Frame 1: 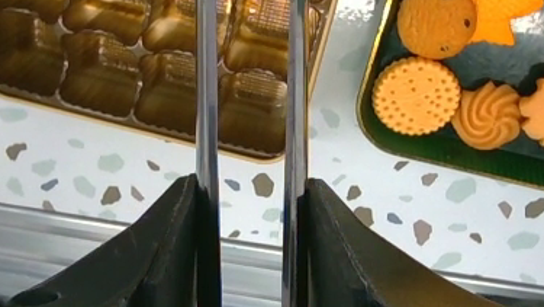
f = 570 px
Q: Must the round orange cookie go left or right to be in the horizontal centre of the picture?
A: left
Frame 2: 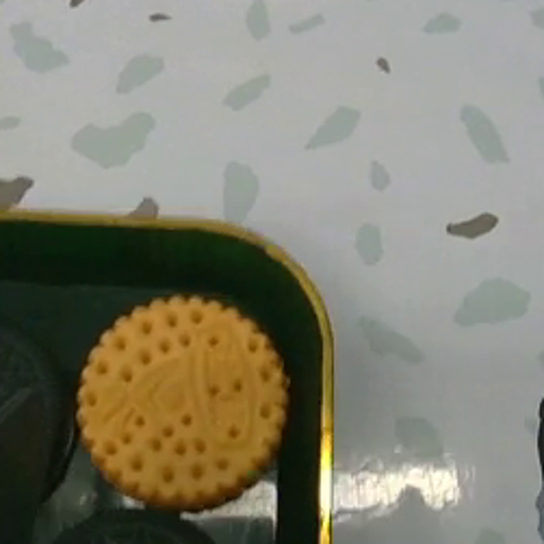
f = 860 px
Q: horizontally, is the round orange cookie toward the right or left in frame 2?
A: left
